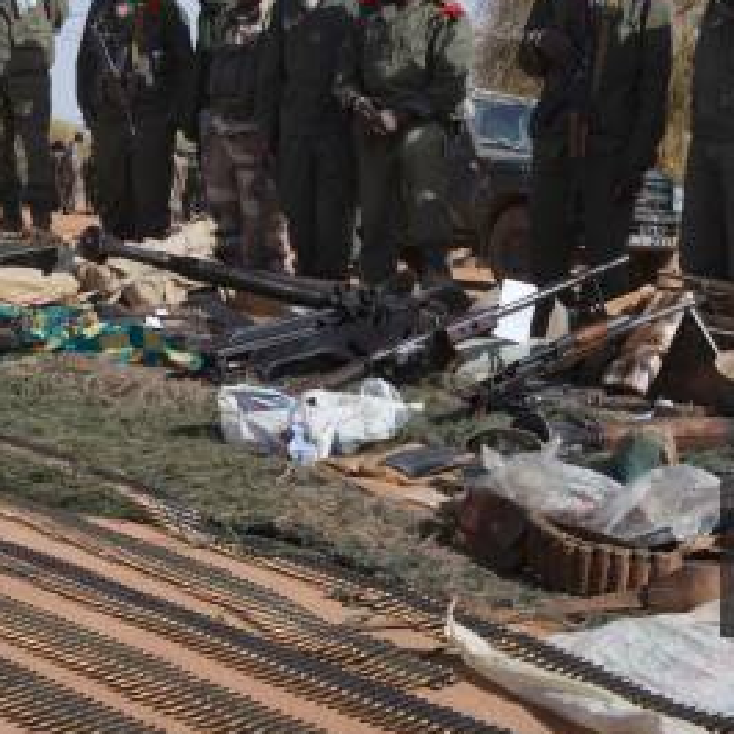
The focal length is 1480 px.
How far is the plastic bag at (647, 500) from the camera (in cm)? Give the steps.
Opposite edges: (590, 519), (719, 518)
True size ≈ 35.4 cm
Size in the image = √((719 − 590)² + (519 − 518)²) = 129 px
Depth = focal length × true size ÷ size in the image = 1480 × 35.4 ÷ 129 = 406.1 cm
